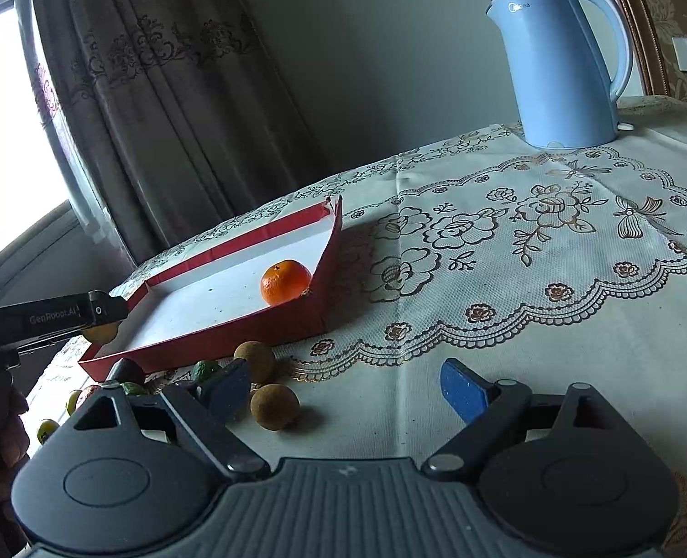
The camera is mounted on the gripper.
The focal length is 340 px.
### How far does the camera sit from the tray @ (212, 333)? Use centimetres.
Maybe 24.5 cm.

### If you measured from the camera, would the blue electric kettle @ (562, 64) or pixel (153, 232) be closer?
the blue electric kettle @ (562, 64)

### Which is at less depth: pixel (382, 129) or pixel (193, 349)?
Pixel (193, 349) is the nearer one.

